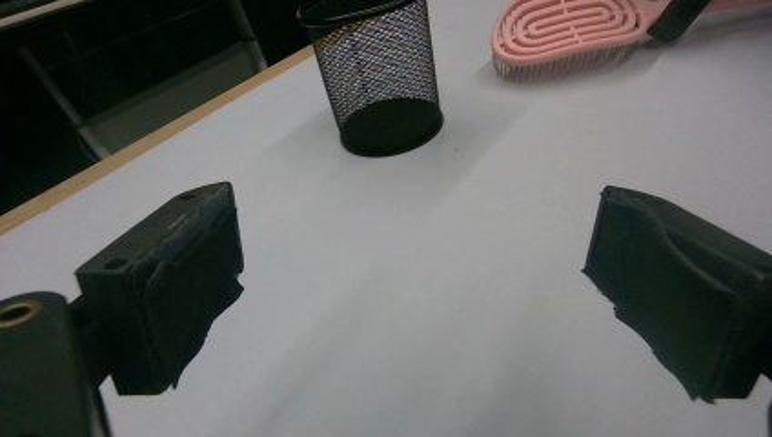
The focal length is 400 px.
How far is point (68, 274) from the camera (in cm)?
26.5
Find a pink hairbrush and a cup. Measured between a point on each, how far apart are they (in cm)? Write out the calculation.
Pink hairbrush: at (558, 37), depth: about 32.4 cm
Cup: at (370, 35), depth: about 23.7 cm
Difference in the image plane: about 15.6 cm
Depth difference = 32.4 - 23.7 = 8.7 cm
Straight-line distance = sqrt(difference in the image plane^2 + depth difference^2) = sqrt(15.6^2 + 8.7^2) = 17.9 cm
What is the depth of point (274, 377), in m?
0.18
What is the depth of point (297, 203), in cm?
27.3
